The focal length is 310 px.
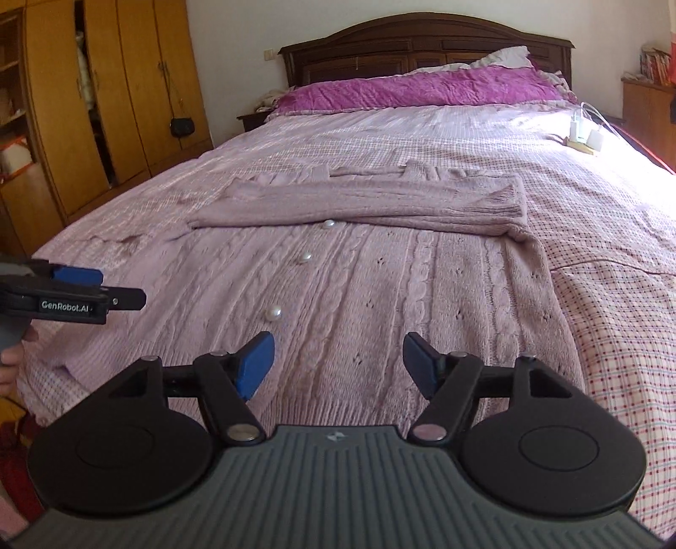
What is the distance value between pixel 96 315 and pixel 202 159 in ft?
3.058

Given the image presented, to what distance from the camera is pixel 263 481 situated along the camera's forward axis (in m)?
0.045

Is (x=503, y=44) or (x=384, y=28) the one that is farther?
(x=384, y=28)

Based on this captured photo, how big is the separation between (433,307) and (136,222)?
52.9cm

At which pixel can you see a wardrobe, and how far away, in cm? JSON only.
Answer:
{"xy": [105, 97], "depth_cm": 155.1}

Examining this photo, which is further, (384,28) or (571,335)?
(384,28)

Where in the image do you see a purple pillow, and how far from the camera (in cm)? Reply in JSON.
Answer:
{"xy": [422, 91], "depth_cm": 143.6}

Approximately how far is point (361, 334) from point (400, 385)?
5.0 centimetres

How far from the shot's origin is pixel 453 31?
160.6cm

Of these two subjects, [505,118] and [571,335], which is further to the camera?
[505,118]

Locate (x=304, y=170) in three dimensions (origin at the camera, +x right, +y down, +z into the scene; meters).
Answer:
(-0.060, -0.171, 0.552)

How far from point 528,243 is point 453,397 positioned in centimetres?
25.5

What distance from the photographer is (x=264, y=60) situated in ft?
7.067

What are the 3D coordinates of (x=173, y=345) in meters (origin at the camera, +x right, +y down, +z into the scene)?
(-0.141, 0.068, 0.238)

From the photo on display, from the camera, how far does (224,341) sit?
0.239 meters

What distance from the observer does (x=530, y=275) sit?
0.781 ft

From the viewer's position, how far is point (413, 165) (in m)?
0.497

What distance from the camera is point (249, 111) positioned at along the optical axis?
2.454 m

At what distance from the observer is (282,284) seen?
0.276m
